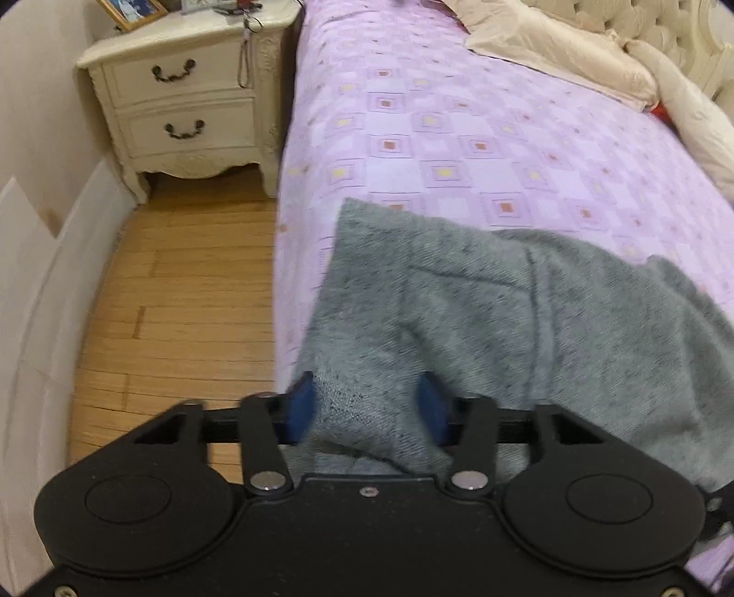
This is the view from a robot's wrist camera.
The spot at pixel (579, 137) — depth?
About 0.333 m.

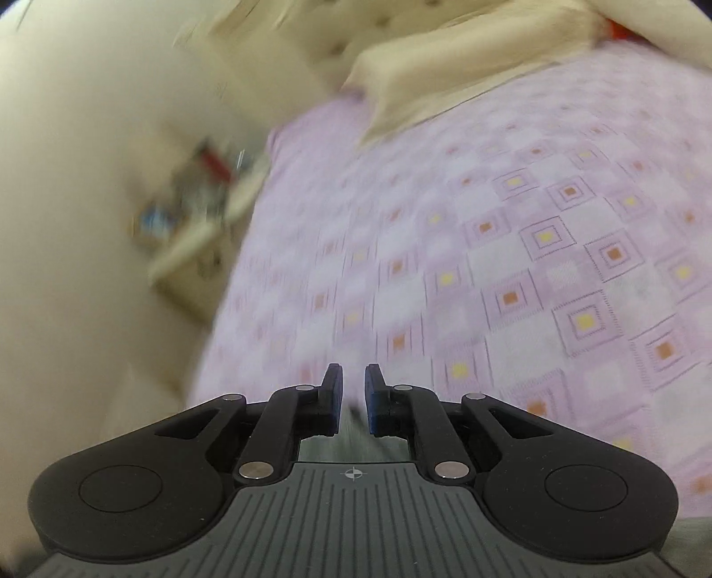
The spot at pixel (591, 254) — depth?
About 0.177 m.

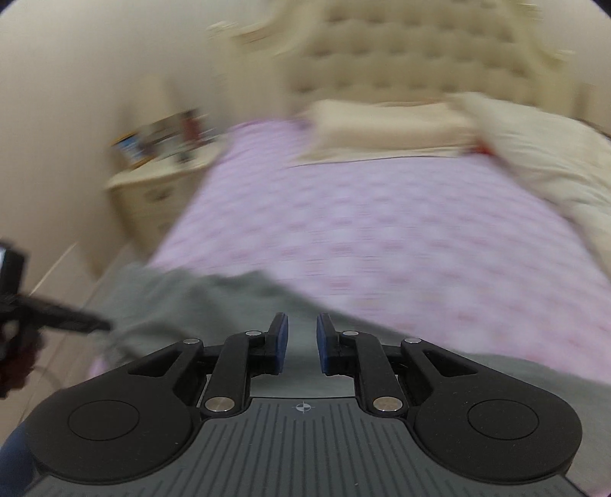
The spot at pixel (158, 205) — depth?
About 1.097 m.

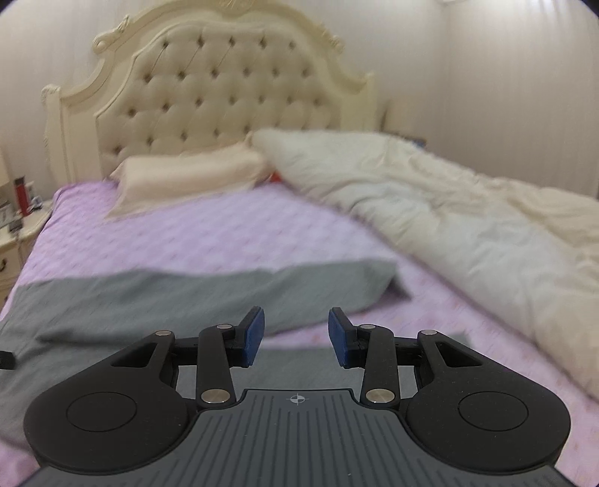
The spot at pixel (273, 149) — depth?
About 0.951 m.

